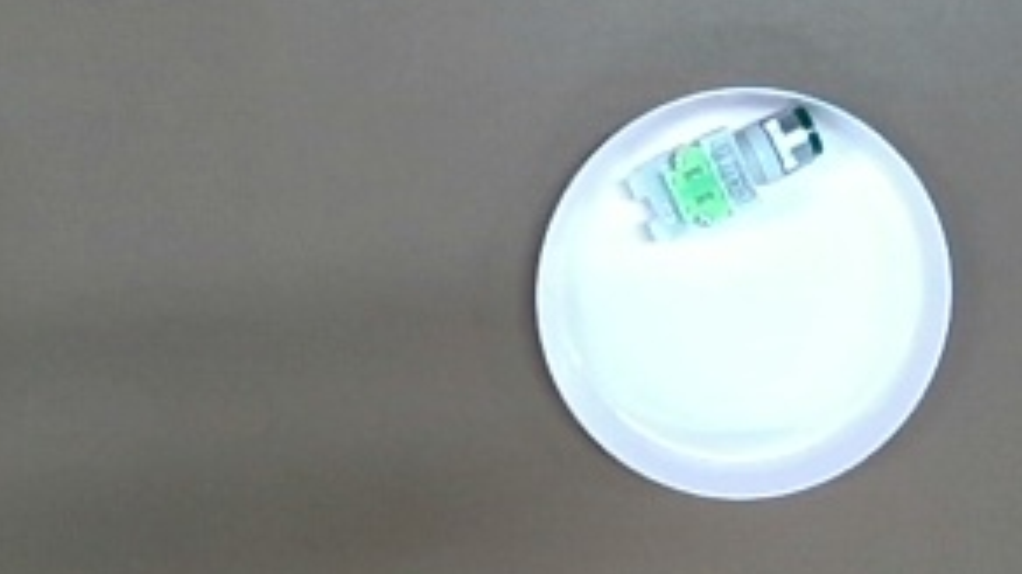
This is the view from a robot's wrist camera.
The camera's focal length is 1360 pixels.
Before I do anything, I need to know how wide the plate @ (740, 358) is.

roughly 185 millimetres

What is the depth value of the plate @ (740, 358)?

roughly 618 millimetres

